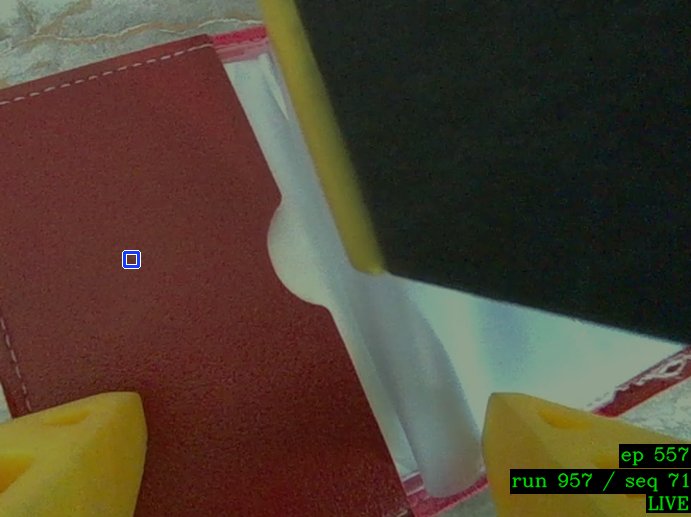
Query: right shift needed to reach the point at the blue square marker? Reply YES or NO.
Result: NO
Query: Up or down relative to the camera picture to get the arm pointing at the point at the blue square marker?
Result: up
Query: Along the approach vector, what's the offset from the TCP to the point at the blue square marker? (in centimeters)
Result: about 2.0 centimeters
